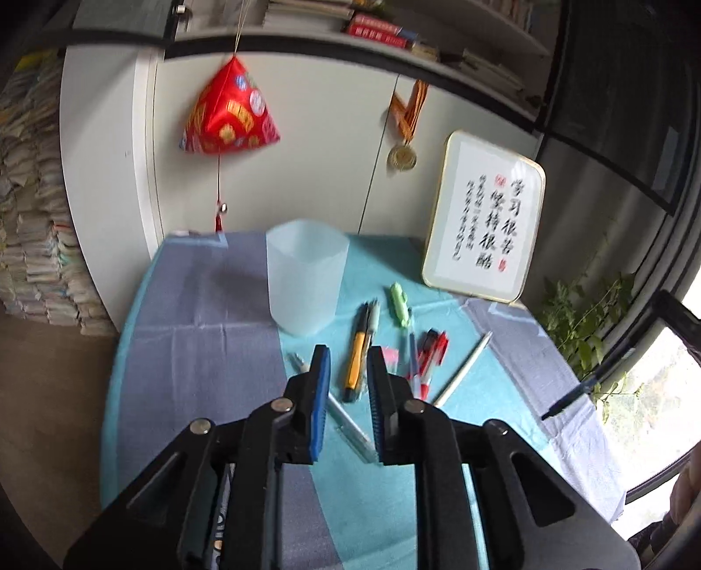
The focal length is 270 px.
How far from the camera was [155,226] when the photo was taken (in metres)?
0.528

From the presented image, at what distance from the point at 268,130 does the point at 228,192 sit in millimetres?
181

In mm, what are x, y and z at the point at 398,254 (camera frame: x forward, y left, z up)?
(441, -77, 53)

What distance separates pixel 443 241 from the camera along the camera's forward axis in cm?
36.7

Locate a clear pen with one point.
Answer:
(351, 425)

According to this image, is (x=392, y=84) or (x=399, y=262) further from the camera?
(x=392, y=84)

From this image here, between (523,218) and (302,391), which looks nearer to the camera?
(302,391)

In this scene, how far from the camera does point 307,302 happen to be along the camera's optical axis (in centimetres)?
24.3

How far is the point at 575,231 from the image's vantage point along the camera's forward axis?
601 mm

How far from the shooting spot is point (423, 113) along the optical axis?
20.54 inches

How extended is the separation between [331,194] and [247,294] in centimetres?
39.6

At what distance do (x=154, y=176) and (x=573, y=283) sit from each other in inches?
40.34

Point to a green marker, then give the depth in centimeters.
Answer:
(400, 304), 32.6 centimeters

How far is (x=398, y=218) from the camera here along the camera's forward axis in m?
0.707

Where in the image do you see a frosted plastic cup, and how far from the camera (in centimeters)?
[307, 276], 22.0 centimeters

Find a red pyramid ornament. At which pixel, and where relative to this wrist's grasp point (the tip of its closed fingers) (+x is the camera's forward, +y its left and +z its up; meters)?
[228, 114], offset (0.190, 0.190, 0.299)

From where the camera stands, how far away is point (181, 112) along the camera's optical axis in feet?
1.254

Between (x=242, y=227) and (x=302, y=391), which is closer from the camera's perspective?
(x=302, y=391)

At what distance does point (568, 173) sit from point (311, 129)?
0.783 metres

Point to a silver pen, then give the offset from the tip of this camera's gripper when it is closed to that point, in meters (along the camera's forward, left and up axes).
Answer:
[465, 368], offset (0.144, -0.128, -0.059)

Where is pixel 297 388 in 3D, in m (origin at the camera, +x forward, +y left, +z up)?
(0.088, 0.019, -0.036)

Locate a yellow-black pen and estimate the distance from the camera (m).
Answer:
(357, 360), 0.253 m

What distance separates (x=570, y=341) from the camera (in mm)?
506
